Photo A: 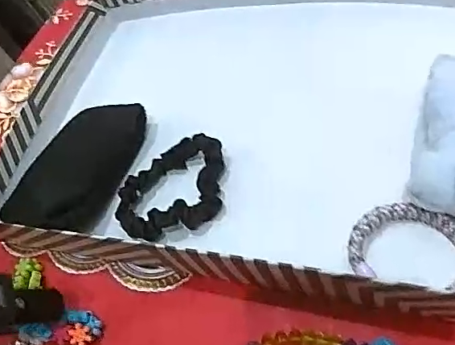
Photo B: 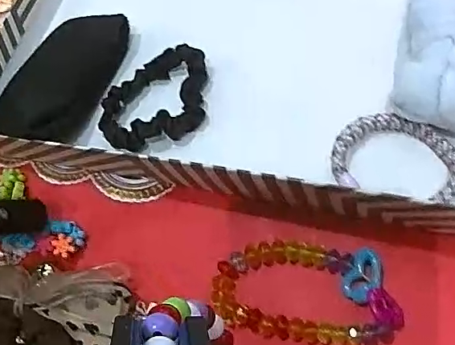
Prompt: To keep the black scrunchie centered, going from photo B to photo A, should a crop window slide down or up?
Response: down

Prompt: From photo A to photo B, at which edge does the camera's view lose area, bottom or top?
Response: top

